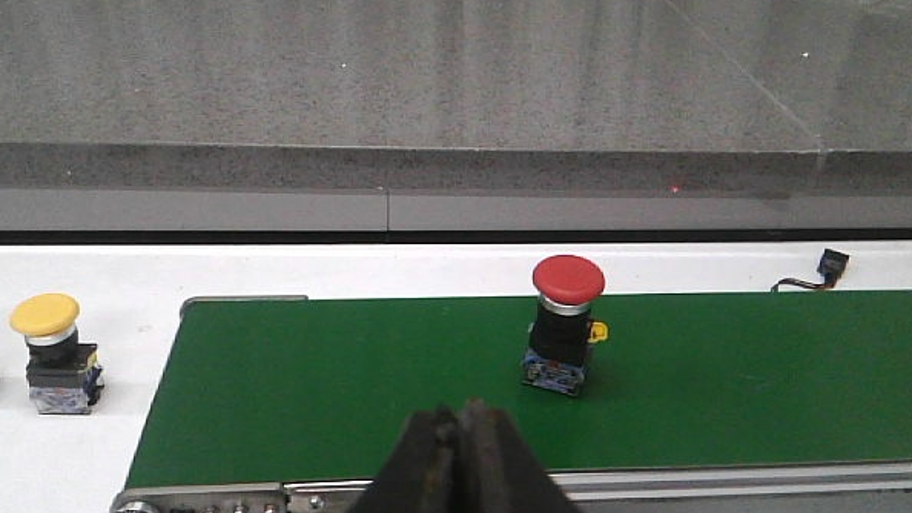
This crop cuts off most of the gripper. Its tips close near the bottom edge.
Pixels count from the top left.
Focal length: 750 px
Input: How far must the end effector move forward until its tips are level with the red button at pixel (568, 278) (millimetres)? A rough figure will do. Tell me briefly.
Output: Roughly 282 mm ahead of the tips.
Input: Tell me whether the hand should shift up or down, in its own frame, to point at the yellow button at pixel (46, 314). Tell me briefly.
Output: Move down.
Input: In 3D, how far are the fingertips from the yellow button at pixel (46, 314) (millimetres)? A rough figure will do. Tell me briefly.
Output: Estimated at 425 mm.
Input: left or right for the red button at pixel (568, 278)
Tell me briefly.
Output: It's right for the red button at pixel (568, 278).
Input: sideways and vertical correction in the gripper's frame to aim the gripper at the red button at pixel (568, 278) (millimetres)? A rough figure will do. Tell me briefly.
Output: Go 65 mm to the right and 64 mm down.
